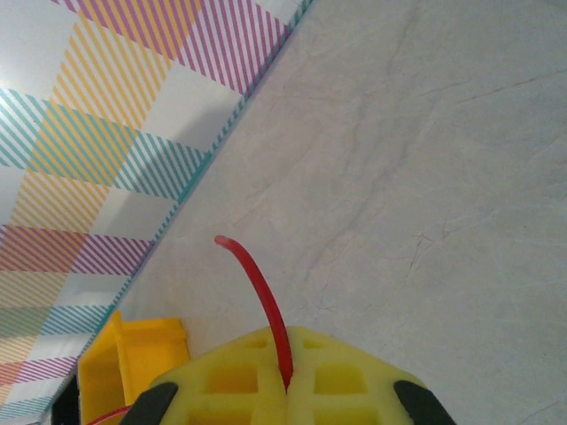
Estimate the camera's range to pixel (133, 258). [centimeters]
53.4 cm
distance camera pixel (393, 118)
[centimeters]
25.0 cm
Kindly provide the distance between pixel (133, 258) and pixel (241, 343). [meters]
0.504 m
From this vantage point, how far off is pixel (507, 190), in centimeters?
19.3 cm
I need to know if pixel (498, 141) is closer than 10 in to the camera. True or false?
true
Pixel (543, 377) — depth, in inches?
6.7 in
